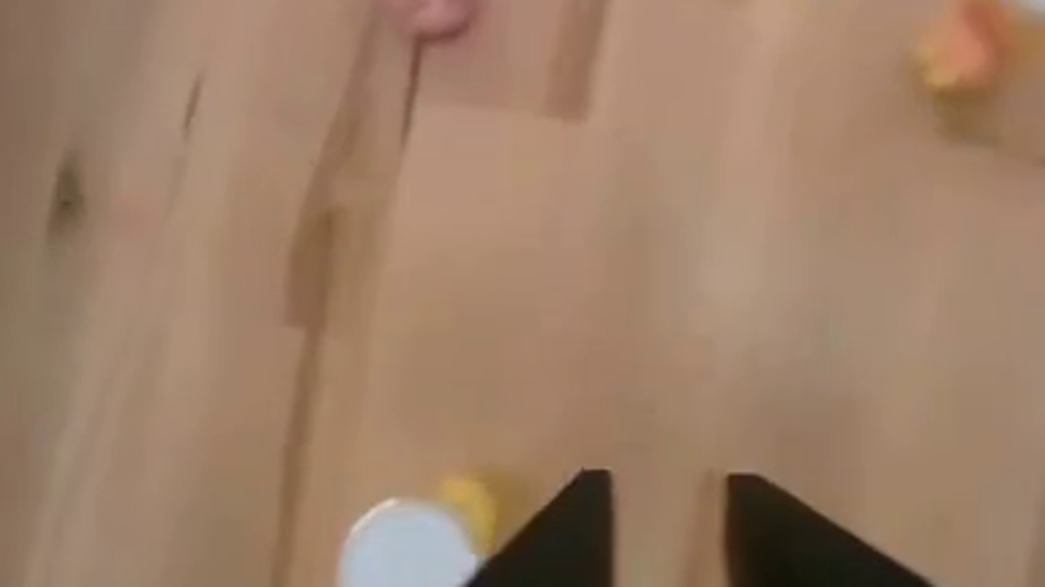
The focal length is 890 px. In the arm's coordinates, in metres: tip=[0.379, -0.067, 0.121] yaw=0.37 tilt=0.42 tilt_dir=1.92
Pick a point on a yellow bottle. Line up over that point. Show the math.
Yellow bottle: pixel (413, 563)
Going straight down, the gripper lands at: (631, 464)
Offset right in the picture ≈ -0.043 m
Offset up in the picture ≈ -0.015 m
Picture right, in the arm's axes = (cos(yaw), sin(yaw)) = (cos(0.37), sin(0.37)) = (0.932, 0.362)
Picture up, in the arm's axes = (-sin(yaw), cos(yaw)) = (-0.362, 0.932)
Move = offset right · picture right + offset up · picture up = -0.043 · (0.932, 0.362) + (-0.015) · (-0.362, 0.932) = (-0.035, -0.030) m
Target = tip + move = (0.379, -0.067) + (-0.035, -0.030) = (0.344, -0.097) m
Length of the move = √((-0.035)² + (-0.030)²) = 0.046 m
Already lined up (within 0.02 m)? 0.046 ≥ 0.02, so no
